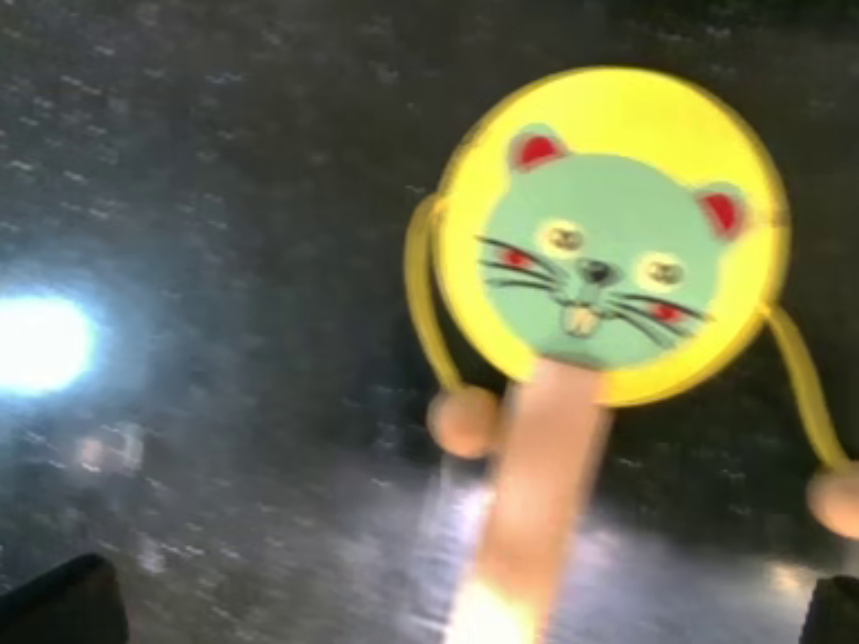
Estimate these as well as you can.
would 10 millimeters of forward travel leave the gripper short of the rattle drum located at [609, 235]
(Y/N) Y
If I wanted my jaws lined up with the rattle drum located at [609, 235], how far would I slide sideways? 18 millimeters right
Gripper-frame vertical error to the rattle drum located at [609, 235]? 40 millimeters up
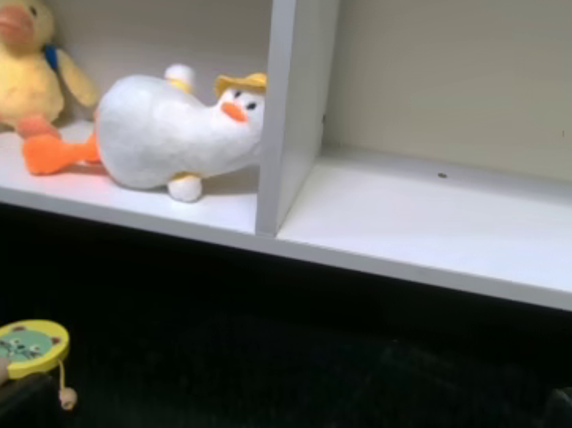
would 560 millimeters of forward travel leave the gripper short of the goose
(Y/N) N
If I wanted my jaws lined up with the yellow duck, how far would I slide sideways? 259 millimeters left
